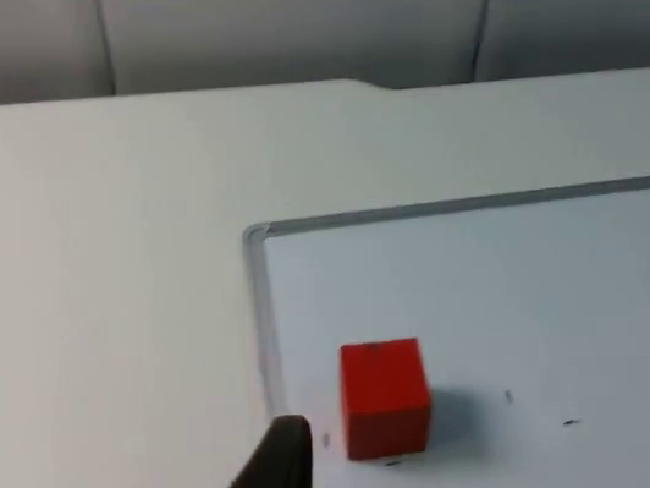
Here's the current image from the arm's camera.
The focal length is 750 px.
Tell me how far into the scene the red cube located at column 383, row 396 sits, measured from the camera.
0.429 m

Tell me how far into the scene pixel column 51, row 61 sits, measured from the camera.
0.793 m

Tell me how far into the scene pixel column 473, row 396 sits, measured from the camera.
0.493 m

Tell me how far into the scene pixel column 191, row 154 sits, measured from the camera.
0.699 m

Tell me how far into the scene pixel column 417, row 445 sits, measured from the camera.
0.457 m

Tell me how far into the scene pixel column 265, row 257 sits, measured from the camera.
0.593 m

